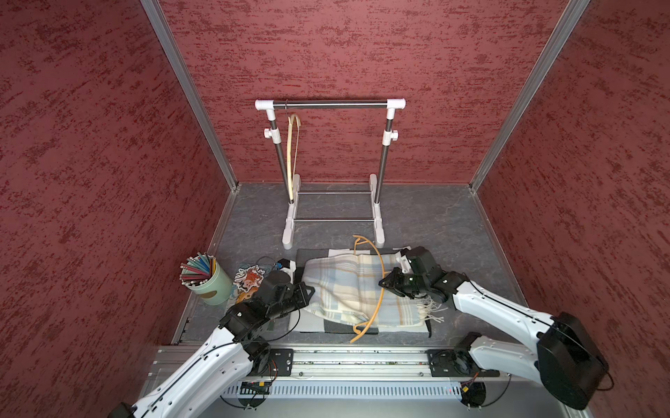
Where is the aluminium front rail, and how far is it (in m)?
(314, 364), 0.768 m
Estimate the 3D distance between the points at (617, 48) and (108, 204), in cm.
129.6
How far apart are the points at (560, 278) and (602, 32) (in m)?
0.686
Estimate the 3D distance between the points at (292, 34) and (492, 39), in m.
0.624
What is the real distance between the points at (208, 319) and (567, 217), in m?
1.173
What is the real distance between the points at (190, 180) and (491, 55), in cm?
112.5
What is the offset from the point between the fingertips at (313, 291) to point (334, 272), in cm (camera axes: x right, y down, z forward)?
6.4, -3.8, 8.5
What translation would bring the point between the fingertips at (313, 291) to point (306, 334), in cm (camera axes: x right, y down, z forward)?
-2.4, 14.2, 1.5
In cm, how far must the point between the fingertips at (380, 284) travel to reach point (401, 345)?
19.3
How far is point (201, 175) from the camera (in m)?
0.999
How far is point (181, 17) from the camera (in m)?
0.747
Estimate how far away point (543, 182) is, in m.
0.851
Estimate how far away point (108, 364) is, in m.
0.606
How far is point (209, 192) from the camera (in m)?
1.054
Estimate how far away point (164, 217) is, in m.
0.797
